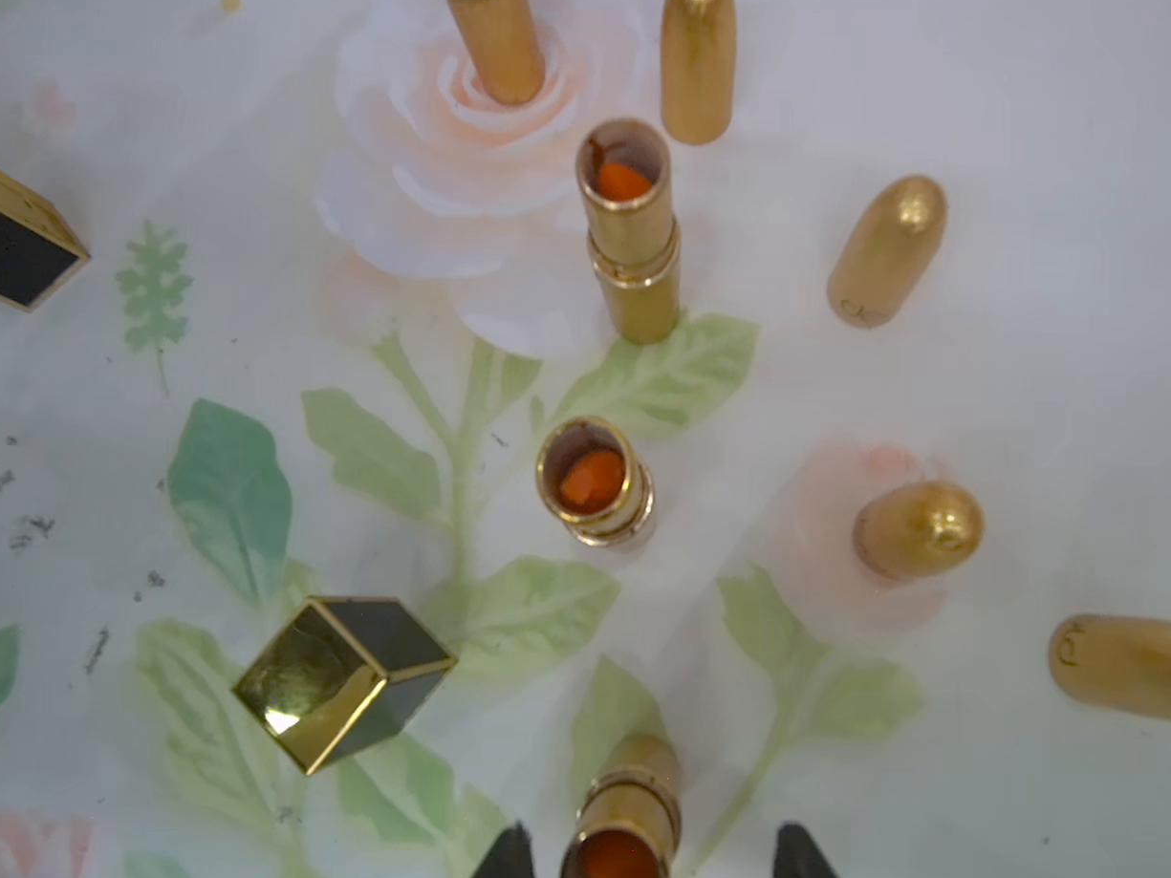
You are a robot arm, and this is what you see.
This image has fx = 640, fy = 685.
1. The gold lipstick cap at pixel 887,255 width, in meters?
0.017 meters
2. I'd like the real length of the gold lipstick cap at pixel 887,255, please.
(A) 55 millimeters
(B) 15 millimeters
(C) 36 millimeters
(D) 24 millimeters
(C)
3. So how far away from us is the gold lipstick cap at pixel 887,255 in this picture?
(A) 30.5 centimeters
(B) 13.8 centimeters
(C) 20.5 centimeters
(B)
